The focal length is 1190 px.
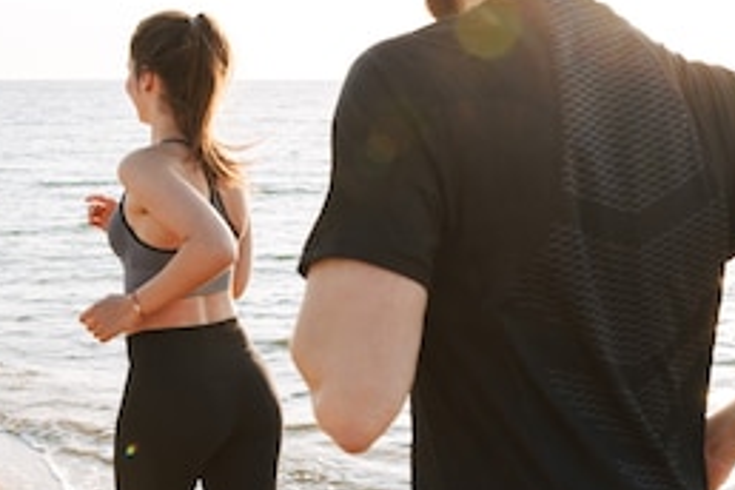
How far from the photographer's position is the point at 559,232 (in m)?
1.42

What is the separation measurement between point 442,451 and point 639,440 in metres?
0.24

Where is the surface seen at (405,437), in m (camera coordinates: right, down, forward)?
(0.28, 1.41, 8.78)

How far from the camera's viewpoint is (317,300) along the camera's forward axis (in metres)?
1.36

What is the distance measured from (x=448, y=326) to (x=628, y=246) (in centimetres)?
24

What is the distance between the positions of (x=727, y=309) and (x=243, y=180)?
14.7 meters

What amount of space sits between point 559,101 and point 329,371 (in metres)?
0.42

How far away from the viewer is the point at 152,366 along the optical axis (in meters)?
3.60

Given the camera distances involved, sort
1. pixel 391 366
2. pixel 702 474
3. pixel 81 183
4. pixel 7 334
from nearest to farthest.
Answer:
pixel 391 366 < pixel 702 474 < pixel 7 334 < pixel 81 183

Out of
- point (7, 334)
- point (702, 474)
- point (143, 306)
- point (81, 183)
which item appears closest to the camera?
point (702, 474)

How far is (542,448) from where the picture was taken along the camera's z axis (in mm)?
1427

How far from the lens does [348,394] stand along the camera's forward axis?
1353 mm

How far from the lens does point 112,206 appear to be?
391cm

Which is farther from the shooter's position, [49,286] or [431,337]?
[49,286]

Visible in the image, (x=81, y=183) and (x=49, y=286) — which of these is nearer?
(x=49, y=286)

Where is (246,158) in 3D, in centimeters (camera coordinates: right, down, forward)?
(-39, -28, 384)

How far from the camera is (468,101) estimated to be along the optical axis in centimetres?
137

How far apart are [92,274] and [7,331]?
4.53 metres

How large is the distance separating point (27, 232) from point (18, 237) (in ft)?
2.95

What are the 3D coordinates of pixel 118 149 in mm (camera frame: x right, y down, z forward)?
(-11711, -4481, 55539)

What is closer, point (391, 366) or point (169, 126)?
point (391, 366)

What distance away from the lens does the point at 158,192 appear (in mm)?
3498

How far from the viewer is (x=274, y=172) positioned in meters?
43.1
